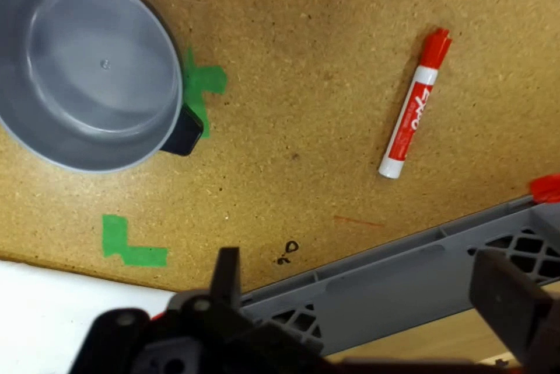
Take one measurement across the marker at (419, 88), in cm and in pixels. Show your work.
Physical size ≈ 12.1 cm
Edge pixels: (385, 177), (442, 29)
Apparent size = √((442 − 385)² + (177 − 29)²) = 159 px
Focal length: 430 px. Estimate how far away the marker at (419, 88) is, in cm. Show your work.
Distance = focal length × physical size / apparent size = 430 × 12.1 / 159 = 32.7 cm
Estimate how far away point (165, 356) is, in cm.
11.1
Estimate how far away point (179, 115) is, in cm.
28.8
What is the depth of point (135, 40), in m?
0.311
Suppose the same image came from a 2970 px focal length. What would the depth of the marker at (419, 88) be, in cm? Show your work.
Distance = focal length × physical size / apparent size = 2970 × 12.1 / 159 = 226.0 cm
